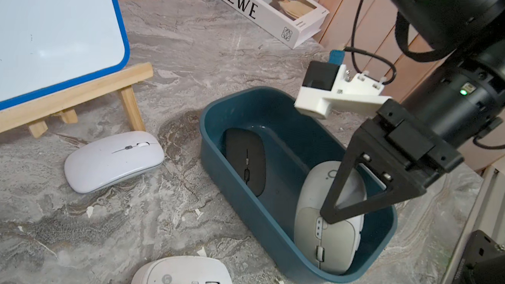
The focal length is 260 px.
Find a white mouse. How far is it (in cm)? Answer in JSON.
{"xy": [124, 155], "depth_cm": 29.1}
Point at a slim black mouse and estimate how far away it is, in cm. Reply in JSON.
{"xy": [243, 142], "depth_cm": 35.3}
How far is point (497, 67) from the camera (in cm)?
18.1
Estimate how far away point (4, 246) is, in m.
0.240
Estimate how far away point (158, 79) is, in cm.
40.9
